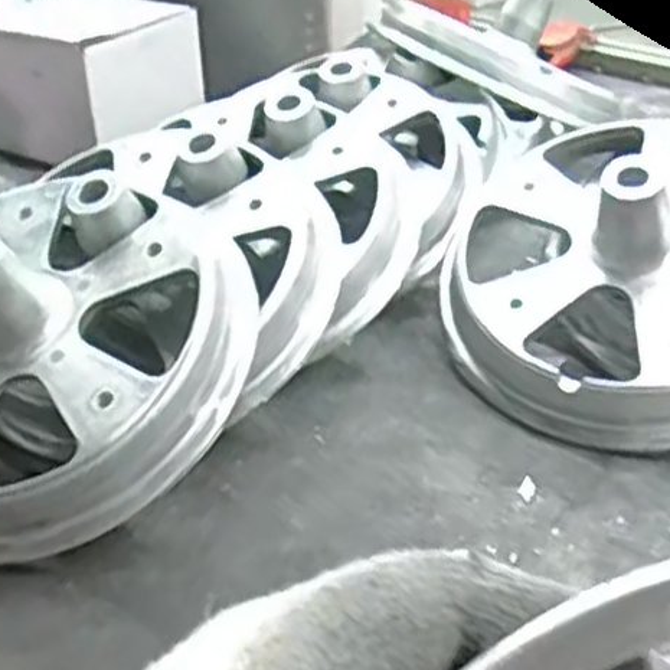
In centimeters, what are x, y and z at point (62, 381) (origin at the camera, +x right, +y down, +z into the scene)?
(-12.4, 2.1, 45.1)

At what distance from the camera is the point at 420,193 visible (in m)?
0.589

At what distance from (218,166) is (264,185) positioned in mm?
27

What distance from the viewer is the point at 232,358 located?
1.529ft

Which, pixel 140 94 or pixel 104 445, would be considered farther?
pixel 140 94

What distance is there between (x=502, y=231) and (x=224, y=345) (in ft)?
0.915

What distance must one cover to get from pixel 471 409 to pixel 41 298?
22.3 centimetres

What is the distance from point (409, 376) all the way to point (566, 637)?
14.66 inches

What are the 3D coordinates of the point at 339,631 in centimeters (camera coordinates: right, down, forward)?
(0.1, 5.6, 19.0)

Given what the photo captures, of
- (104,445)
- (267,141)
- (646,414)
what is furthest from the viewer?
(267,141)

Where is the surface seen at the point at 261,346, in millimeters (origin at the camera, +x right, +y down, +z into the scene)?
(-36, 6, 486)

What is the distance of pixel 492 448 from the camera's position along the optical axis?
0.495 m

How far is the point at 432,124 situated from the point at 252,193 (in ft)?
0.512

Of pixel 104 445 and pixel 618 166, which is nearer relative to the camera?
pixel 104 445

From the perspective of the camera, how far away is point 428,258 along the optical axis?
593mm

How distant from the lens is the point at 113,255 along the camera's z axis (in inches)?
19.28

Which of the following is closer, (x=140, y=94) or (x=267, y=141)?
(x=267, y=141)

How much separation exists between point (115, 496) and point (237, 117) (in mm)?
294

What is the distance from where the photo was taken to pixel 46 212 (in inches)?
20.16

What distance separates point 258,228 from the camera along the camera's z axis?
1.703ft

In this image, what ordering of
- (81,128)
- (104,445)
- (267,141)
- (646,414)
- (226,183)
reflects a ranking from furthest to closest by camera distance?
(81,128)
(267,141)
(226,183)
(646,414)
(104,445)

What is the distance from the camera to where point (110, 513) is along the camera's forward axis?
430mm

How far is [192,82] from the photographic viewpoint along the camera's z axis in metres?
0.797
